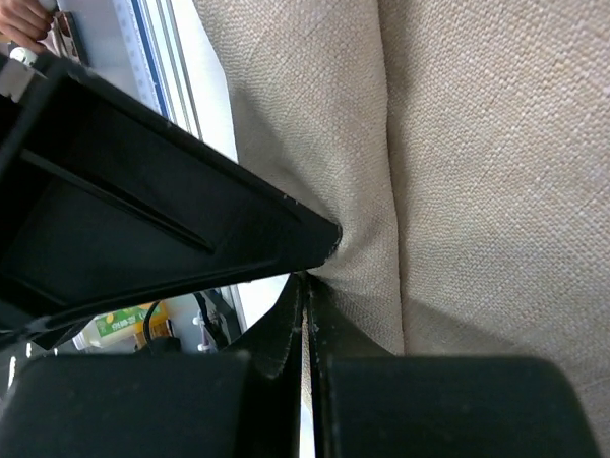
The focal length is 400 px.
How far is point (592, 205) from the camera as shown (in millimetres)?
72

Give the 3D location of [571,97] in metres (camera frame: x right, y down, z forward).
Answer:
(0.047, -0.023, 0.069)

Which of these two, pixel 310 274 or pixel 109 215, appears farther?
pixel 310 274

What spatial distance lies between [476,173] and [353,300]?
59 millimetres

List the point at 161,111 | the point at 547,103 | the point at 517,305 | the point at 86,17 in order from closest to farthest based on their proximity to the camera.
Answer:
the point at 547,103 → the point at 517,305 → the point at 161,111 → the point at 86,17

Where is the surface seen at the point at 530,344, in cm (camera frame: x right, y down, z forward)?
(5.4, 2.8, 9.3)

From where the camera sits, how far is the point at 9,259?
0.342 ft

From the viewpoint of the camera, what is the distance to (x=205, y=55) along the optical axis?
0.679ft

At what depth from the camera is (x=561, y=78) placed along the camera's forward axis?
69 mm

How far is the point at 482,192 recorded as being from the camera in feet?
0.299

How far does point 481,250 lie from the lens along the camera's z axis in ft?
0.318

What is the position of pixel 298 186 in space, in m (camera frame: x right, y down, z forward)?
(-0.002, -0.013, 0.127)

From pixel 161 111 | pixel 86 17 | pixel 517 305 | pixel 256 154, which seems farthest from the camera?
pixel 86 17

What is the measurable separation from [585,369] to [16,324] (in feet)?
0.432

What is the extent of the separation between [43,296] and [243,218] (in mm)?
56

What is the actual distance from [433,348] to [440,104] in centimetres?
7.7

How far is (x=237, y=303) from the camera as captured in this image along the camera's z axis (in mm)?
314

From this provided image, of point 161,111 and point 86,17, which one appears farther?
point 86,17

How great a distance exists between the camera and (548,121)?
2.90 inches

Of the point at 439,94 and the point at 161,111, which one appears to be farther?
the point at 161,111

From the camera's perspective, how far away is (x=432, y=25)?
0.287ft

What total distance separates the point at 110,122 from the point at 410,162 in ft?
0.259

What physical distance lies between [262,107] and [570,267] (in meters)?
0.089
